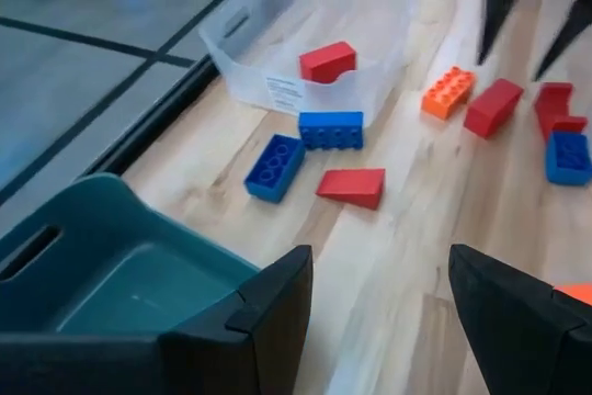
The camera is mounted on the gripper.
1. What's the along-axis gap between the gripper tips and the red block?
0.325 m
2. For a student exercise: find the displacement, in the gripper frame, from the fingertips to the teal tray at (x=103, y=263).
0.212 m left; 0.092 m down; 0.157 m forward
3. The red block — left of the gripper or not?
yes
4. Is the fingertip distance to the red wedge shorter than 0.28 m?
yes
